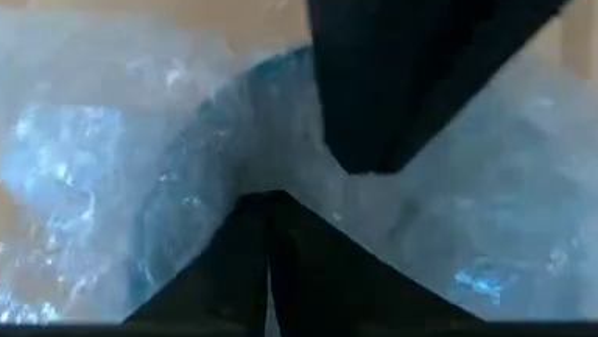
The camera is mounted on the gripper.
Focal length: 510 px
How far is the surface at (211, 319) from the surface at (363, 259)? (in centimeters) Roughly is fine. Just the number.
3
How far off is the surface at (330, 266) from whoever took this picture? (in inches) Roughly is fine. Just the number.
3
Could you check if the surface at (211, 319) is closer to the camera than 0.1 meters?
yes
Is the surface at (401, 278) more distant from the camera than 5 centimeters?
yes
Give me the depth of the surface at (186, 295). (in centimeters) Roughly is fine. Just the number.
6
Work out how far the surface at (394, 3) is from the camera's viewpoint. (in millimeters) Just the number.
71
